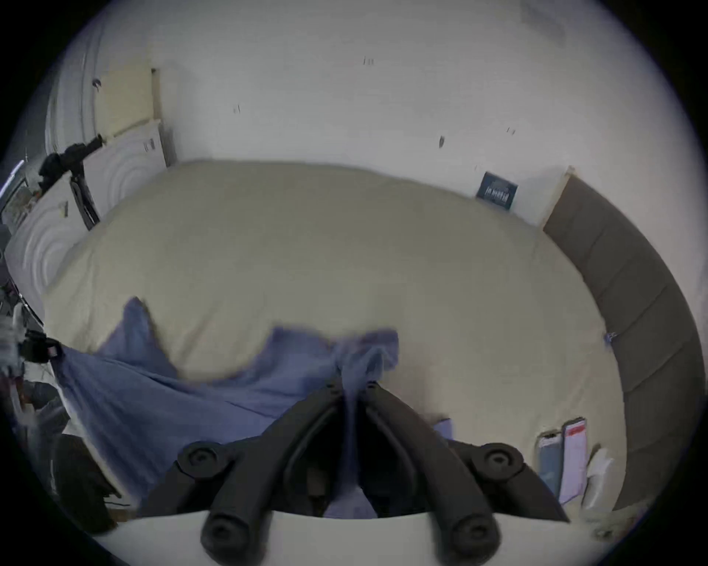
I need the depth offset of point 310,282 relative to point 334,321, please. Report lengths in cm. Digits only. 5
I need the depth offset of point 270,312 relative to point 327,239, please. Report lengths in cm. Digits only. -14
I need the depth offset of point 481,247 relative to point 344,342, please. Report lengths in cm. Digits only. 21
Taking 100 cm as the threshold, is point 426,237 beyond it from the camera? nope
